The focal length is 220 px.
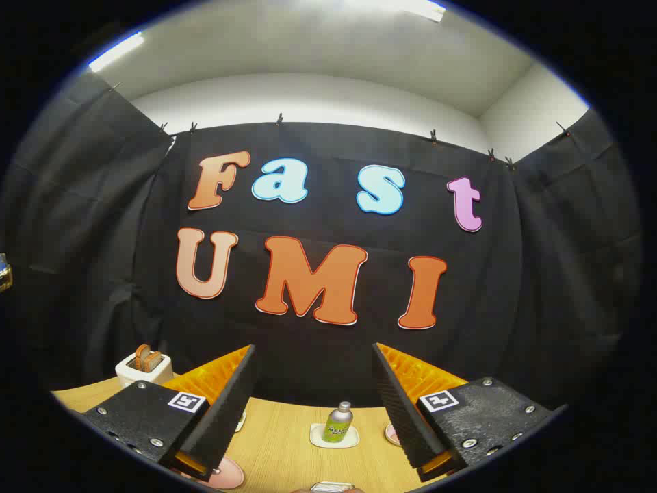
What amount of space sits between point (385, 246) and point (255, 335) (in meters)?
0.576

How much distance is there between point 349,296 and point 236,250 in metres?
0.440

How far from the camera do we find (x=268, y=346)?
699 millimetres

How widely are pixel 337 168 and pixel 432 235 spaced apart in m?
0.448

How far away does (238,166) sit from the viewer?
2.739 feet

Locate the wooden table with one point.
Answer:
[284,444]

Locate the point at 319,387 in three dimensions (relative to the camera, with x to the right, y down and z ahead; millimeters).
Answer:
(-24, 582, 661)

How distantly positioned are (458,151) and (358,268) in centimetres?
76.9

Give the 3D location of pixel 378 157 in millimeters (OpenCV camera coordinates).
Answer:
(198, -406, 810)

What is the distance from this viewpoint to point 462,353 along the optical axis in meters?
0.661

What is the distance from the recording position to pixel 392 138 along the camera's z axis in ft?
2.715

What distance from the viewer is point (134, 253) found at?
74.4 cm

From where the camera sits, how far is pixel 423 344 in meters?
0.677

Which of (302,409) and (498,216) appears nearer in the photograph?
(302,409)

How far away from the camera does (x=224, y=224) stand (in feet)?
2.577

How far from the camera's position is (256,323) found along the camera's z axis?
71.6cm

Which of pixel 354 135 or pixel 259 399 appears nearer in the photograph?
pixel 259 399

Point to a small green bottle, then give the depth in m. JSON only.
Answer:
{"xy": [338, 422], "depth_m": 0.355}
